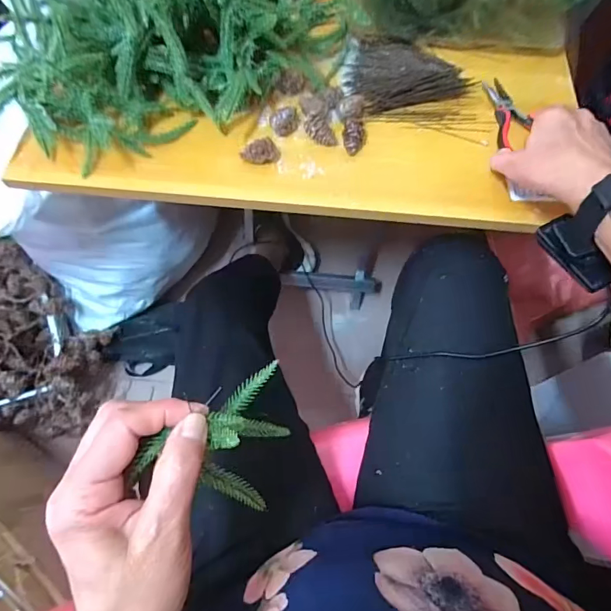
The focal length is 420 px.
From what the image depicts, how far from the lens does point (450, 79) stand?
48.0 cm

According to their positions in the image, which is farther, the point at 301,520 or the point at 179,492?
the point at 301,520

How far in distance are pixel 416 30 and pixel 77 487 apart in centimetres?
55.5

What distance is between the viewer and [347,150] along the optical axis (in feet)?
1.43

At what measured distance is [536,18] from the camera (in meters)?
0.49

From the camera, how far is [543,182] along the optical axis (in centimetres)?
34.8

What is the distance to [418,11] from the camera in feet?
1.55

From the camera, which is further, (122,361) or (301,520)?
(122,361)

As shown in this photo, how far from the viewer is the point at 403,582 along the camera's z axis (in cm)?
28.1

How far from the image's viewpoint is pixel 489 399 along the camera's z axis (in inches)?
15.78

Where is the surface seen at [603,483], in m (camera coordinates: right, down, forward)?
(0.238, 0.142, 0.337)

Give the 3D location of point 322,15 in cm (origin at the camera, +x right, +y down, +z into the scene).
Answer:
(2.0, -35.0, 51.0)

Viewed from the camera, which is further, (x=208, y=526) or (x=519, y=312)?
(x=519, y=312)

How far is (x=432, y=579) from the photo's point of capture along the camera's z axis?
0.28 m

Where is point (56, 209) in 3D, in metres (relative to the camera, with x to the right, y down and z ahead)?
(-0.337, -0.130, 0.571)

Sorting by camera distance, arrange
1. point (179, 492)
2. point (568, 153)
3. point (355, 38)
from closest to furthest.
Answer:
point (179, 492), point (568, 153), point (355, 38)

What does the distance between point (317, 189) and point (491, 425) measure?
28.4cm

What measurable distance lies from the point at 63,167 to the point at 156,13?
0.18 metres

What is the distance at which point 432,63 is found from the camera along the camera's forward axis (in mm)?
487

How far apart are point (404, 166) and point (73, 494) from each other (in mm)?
400

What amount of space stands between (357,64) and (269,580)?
0.53m

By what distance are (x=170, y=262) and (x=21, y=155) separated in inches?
14.02

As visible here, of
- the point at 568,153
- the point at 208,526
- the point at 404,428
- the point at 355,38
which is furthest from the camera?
the point at 355,38
